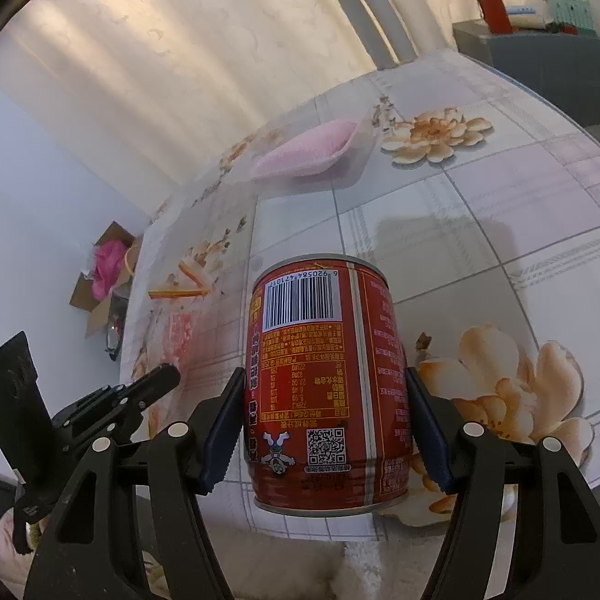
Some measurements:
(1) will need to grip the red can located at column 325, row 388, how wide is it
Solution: ~57 mm
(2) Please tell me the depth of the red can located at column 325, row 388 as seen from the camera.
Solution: ~85 mm
